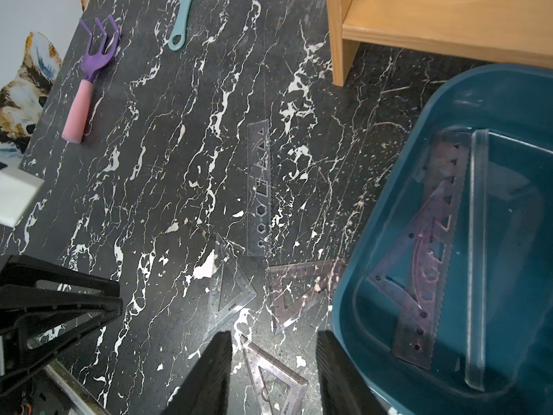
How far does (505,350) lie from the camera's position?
0.194m

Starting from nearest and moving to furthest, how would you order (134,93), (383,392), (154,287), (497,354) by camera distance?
(383,392) < (497,354) < (154,287) < (134,93)

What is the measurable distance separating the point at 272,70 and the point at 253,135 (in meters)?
0.088

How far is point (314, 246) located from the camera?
260 millimetres

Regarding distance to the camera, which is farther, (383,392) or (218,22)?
(218,22)

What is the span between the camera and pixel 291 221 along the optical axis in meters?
0.272

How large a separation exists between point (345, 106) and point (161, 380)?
1.268ft

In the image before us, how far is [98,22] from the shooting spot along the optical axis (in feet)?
1.371

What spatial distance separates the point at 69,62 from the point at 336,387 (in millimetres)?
658

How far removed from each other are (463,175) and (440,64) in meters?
0.118

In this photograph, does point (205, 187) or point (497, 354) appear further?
point (205, 187)

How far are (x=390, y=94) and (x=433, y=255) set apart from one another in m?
0.167

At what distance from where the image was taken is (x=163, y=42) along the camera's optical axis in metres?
0.387

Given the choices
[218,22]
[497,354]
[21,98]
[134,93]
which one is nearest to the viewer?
[497,354]

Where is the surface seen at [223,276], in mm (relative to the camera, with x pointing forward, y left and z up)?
(286, 66, -80)

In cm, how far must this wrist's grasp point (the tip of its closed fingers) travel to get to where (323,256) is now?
16.8

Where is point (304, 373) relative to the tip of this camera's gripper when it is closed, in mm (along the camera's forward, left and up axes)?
(146, -29, -111)

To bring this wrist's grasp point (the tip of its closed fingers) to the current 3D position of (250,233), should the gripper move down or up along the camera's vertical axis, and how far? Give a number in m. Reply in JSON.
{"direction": "up", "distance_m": 0.022}

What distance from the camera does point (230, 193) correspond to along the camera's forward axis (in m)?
0.302

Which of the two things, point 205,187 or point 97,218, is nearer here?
point 205,187

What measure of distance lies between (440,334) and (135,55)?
0.562 m

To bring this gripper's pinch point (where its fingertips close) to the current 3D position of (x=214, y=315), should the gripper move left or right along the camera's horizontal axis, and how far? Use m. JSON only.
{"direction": "left", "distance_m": 0.075}

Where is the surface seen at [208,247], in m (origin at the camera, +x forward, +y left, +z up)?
(0.299, 0.088, -0.049)

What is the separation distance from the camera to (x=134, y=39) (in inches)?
16.13

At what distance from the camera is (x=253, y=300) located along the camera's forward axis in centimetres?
27.0

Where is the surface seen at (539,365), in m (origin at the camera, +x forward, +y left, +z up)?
(0.180, -0.204, -0.114)

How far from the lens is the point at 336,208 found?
259mm
